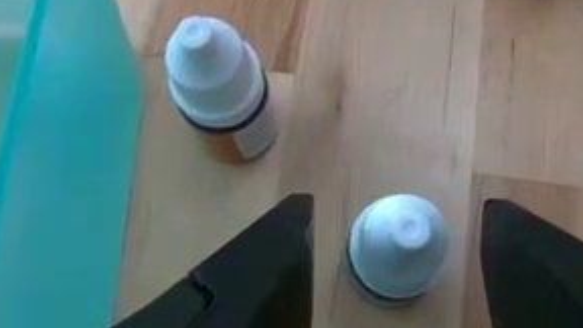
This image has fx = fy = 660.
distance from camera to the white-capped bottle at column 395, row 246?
I'd say 10.0 centimeters.

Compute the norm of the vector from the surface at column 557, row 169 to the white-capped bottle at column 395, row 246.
Somewhere around 6.6 centimeters.

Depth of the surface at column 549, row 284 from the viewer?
Its depth is about 7.7 centimeters.

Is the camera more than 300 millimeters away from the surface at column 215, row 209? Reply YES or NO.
NO.

